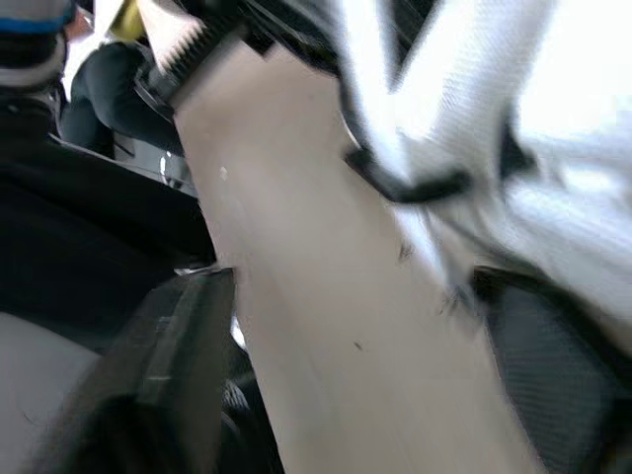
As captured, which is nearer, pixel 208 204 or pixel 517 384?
pixel 517 384

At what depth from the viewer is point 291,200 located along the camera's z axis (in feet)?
0.603

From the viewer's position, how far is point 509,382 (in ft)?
0.268

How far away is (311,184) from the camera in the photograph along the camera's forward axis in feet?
0.582

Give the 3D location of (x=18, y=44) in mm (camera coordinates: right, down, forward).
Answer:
(-165, -106, 211)

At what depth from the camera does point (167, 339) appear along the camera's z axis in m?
0.061

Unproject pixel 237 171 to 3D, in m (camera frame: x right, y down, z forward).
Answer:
(-0.045, -0.038, 0.217)

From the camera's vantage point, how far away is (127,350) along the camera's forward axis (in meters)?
0.060

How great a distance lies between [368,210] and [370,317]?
0.041 m

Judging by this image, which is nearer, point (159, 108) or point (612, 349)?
point (612, 349)

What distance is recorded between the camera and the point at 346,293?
0.492 ft

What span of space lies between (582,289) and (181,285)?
0.255ft

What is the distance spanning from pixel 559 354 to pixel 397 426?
2.80 inches

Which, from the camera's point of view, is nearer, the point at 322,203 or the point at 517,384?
the point at 517,384

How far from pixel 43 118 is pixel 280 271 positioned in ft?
0.723

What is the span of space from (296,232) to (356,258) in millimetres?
38

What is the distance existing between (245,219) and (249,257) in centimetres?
2.2

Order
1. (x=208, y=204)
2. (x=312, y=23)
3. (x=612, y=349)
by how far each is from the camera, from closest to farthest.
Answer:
1. (x=612, y=349)
2. (x=312, y=23)
3. (x=208, y=204)

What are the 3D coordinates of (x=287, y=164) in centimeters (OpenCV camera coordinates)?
(-1.5, -3.6, 19.1)

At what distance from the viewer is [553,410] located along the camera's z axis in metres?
0.069

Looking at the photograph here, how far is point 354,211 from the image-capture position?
0.157 m

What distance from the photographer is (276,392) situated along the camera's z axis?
156 mm

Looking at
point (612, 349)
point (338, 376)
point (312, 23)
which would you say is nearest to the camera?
point (612, 349)
